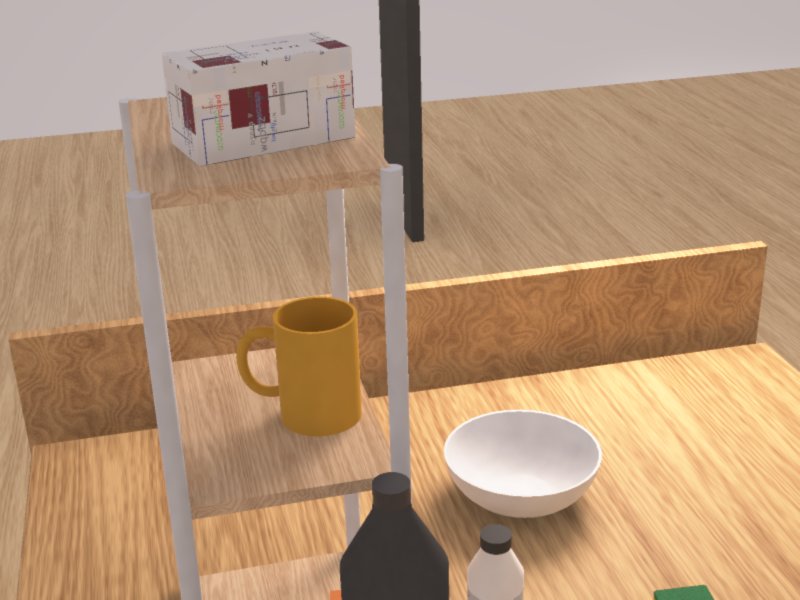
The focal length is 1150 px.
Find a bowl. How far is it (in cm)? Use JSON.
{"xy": [522, 462], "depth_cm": 144.1}
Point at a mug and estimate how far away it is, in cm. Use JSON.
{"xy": [311, 365], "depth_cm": 97.6}
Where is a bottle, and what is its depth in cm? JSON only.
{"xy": [495, 568], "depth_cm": 108.4}
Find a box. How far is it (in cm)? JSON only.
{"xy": [259, 96], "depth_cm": 85.2}
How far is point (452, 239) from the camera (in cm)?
408.7
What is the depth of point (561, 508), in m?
1.319
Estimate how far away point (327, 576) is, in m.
1.248
